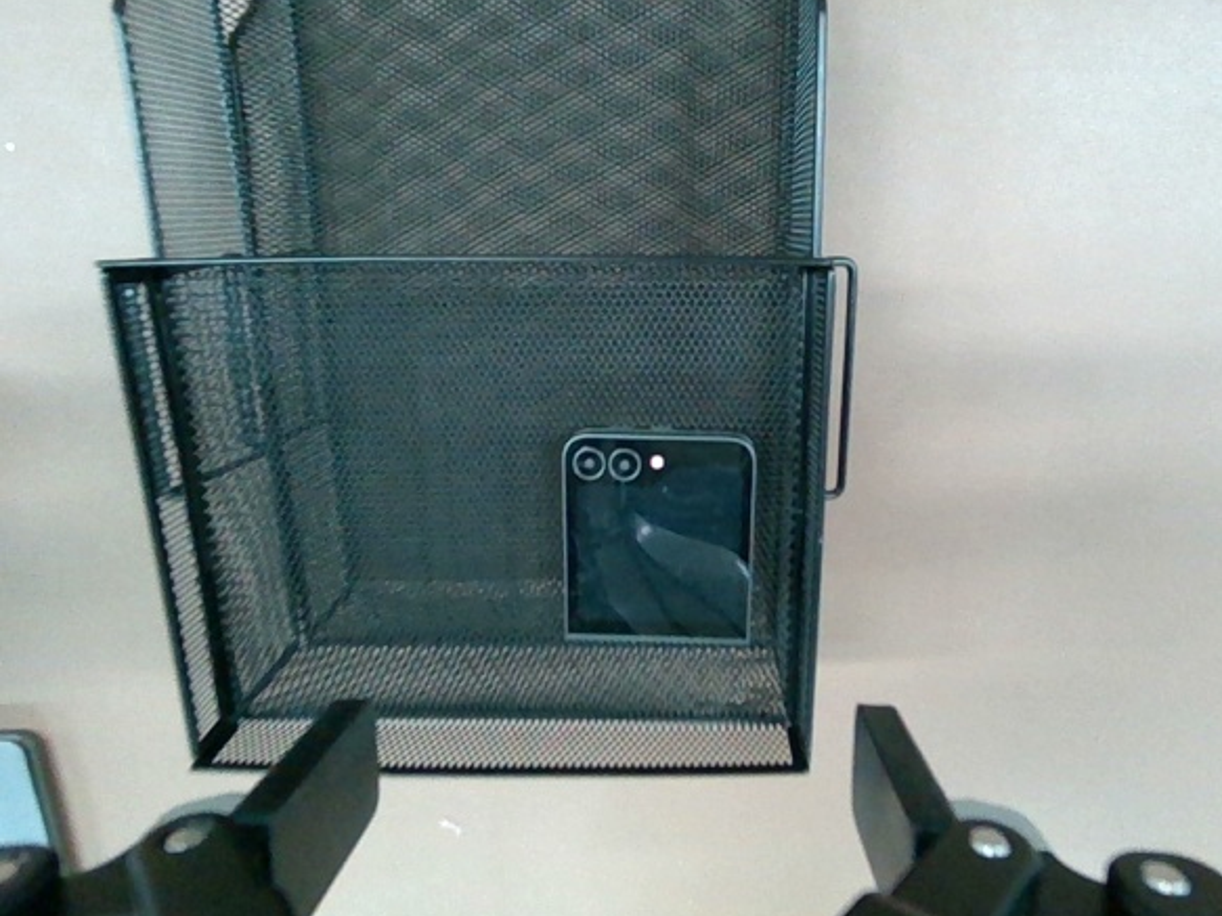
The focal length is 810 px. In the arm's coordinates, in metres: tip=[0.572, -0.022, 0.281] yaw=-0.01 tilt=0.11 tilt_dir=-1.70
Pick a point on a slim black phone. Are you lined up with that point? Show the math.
Slim black phone: pixel (659, 504)
Spot straight below the gripper: (647, 505)
Offset right in the image ≈ 0.004 m
Offset up in the image ≈ 0.000 m
Image right, in the arm's axes = (cos(yaw), sin(yaw)) = (cos(-0.01), sin(-0.01)) = (1.000, -0.010)
Image up, in the arm's axes = (-sin(yaw), cos(yaw)) = (0.010, 1.000)
Move = offset right × image right + offset up × image up = 0.004 × (1.000, -0.010) + 0.000 × (0.010, 1.000) = (0.004, 0.000) m
New position = tip + move = (0.572, -0.022) + (0.004, 0.000) = (0.576, -0.022) m
Distance to move = √(0.004² + 0.000²) = 0.004 m
Lined up (within 0.02 m)? 0.004 < 0.02, so yes
